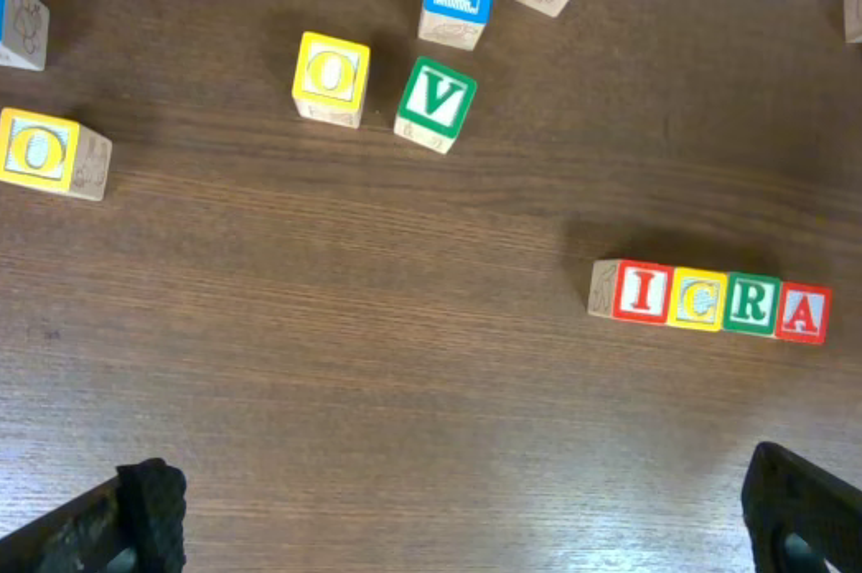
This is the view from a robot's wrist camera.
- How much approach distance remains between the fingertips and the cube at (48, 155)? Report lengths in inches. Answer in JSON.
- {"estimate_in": 6.1}
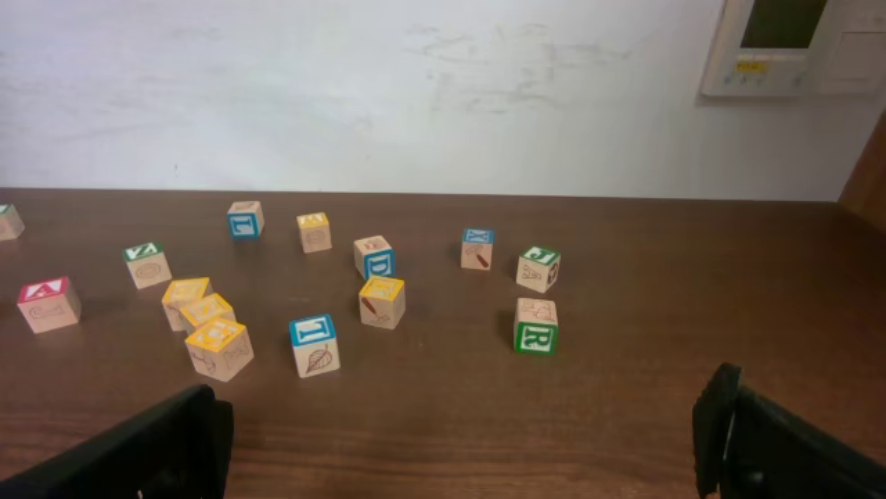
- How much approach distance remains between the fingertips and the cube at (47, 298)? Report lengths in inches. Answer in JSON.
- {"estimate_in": 9.2}
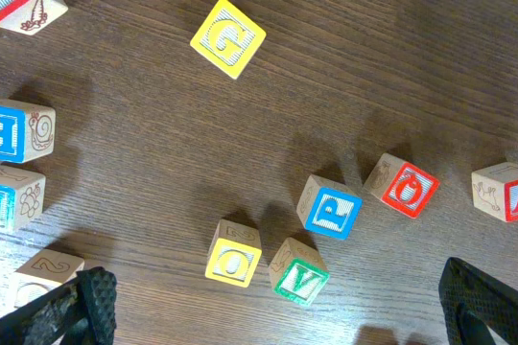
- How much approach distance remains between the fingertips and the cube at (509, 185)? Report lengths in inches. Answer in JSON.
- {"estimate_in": 4.4}
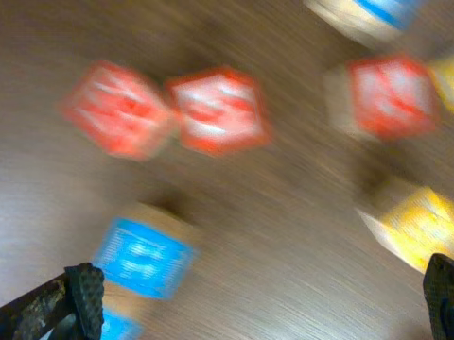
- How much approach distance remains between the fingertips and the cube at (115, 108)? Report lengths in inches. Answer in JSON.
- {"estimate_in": 2.5}
